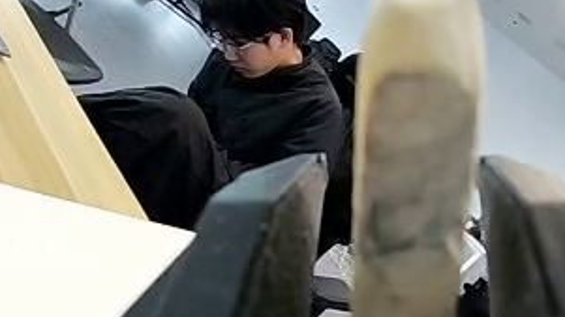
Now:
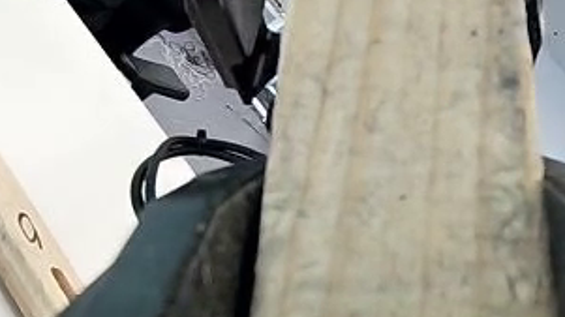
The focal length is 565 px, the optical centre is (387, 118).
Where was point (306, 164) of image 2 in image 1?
moved
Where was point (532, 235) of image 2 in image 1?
moved
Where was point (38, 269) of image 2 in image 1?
out of view
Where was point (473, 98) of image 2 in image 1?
out of view
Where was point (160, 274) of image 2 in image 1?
on the gripper
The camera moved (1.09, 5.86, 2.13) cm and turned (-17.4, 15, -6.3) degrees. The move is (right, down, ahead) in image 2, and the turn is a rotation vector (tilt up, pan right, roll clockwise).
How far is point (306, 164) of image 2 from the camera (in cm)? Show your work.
Match in image 1: it moved, so can't triangulate
Estimated depth ≈ 8.2 cm
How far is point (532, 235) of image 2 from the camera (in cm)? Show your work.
Match in image 1: it moved, so can't triangulate
Estimated depth ≈ 7.7 cm
